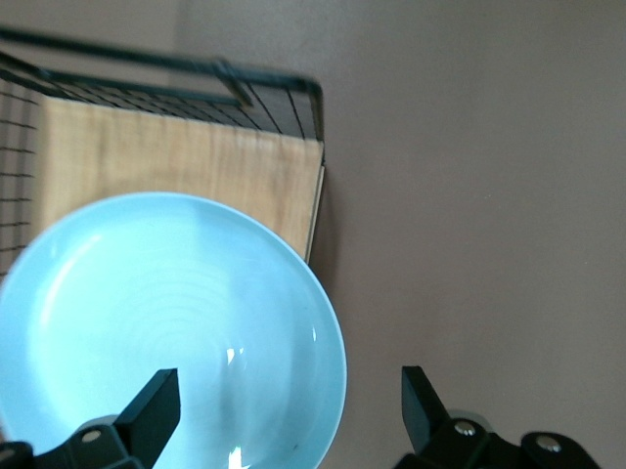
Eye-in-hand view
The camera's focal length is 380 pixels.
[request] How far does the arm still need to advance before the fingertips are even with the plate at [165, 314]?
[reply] 4 cm or so.
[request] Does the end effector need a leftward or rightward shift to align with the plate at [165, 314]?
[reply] Should be left.
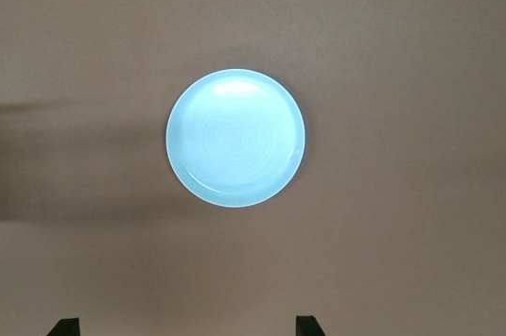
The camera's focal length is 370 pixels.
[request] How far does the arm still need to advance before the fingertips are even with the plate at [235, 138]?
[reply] 35 cm or so.
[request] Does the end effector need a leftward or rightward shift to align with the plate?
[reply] Should be right.
